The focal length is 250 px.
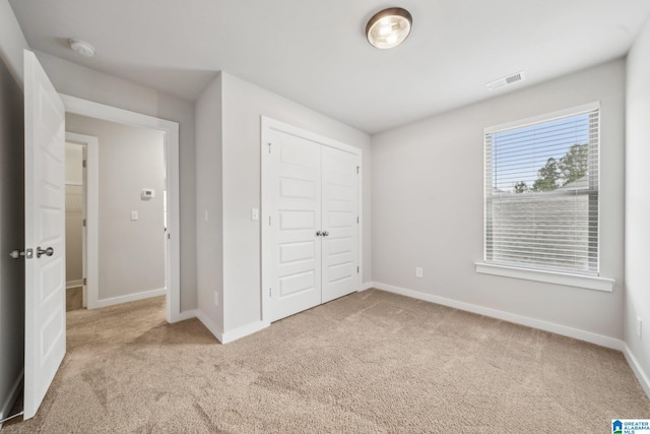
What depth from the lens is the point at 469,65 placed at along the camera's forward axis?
2229mm

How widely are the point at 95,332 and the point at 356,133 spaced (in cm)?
388

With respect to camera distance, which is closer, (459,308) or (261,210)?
(261,210)

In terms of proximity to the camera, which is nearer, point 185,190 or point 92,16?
point 92,16

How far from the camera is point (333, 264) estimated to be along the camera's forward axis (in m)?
3.42

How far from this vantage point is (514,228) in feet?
8.96

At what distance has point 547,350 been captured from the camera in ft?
7.01

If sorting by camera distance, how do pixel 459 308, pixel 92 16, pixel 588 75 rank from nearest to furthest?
pixel 92 16
pixel 588 75
pixel 459 308

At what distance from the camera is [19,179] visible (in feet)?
5.73

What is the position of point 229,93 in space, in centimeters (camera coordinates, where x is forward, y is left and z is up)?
(236, 90, 116)

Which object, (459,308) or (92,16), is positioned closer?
(92,16)

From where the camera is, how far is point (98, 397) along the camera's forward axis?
5.20ft

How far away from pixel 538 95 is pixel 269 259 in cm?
322

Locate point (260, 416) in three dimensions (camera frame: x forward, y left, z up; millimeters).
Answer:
(1447, 372, -1150)

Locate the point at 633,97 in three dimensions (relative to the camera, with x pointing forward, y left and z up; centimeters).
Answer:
(193, -238, 92)

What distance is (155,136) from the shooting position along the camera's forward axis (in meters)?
3.63

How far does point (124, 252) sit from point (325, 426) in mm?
3425

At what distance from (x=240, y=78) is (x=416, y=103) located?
1983 millimetres

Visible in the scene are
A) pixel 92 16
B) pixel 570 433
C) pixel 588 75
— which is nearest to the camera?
pixel 570 433

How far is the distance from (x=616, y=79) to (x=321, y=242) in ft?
10.3

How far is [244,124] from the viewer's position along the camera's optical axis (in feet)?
8.08

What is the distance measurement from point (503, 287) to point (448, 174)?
4.70 ft

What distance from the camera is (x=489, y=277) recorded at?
2.86 metres
